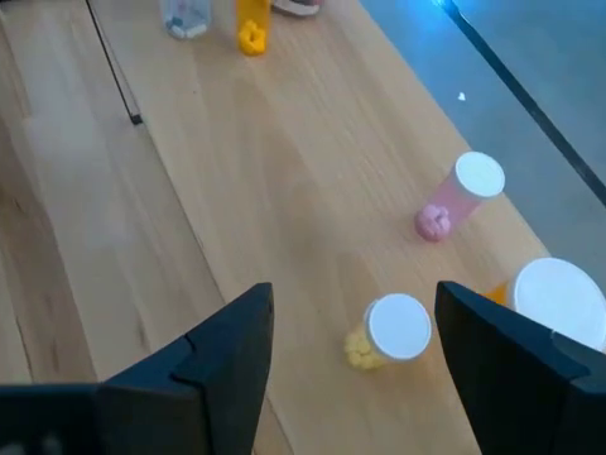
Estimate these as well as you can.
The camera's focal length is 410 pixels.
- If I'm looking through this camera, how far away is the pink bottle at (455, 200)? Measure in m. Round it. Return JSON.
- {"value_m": 0.21}
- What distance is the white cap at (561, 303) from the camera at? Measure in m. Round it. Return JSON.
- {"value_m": 0.17}
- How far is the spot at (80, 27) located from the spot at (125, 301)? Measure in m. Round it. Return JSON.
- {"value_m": 0.33}
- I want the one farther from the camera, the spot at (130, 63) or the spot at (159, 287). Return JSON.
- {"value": "spot at (159, 287)"}
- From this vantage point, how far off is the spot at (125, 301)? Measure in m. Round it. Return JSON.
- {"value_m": 0.36}
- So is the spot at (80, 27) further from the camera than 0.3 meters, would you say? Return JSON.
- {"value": true}
